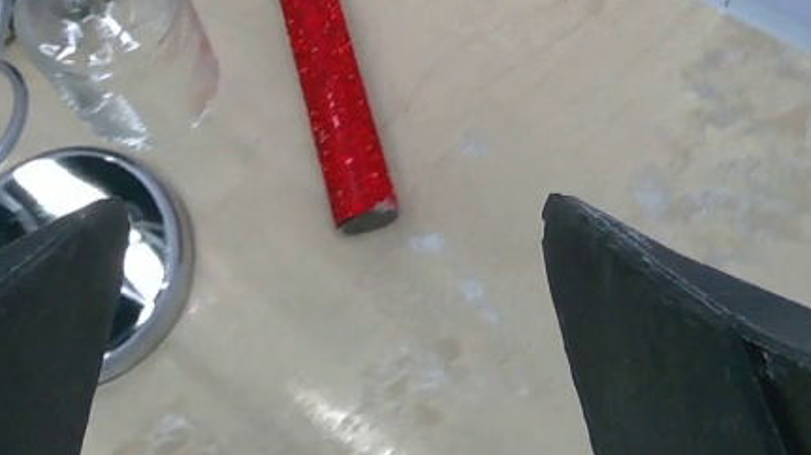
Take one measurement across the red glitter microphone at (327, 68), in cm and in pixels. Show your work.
True span ~ 3.6 cm
Edge pixels: (300, 75), (357, 61)
Span in pixels = sqrt((357 - 300)**2 + (75 - 61)**2) = 59 px
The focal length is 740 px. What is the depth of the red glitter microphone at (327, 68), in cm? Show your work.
Distance from the camera = focal length * true span / span in pixels = 740 * 3.6 / 59 = 45.2 cm
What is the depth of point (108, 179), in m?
0.451
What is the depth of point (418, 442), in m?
0.389
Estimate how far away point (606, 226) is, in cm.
11.9
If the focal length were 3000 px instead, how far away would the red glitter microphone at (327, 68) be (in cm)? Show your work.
Distance from the camera = focal length * true span / span in pixels = 3000 * 3.6 / 59 = 183.1 cm
